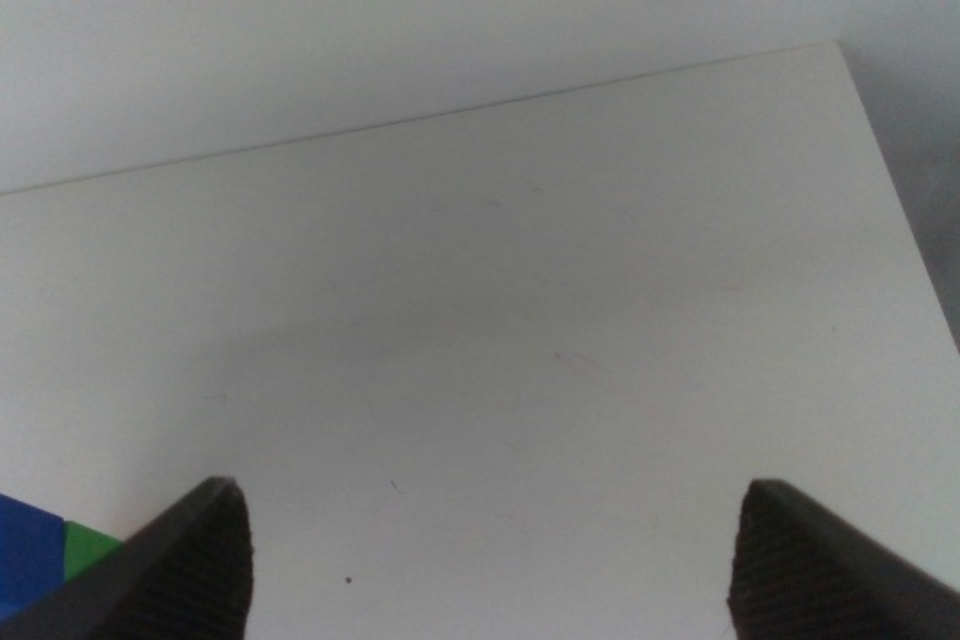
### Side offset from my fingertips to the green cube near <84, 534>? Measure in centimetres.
Left: 19.8 cm

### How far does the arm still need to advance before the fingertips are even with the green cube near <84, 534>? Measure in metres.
0.255 m

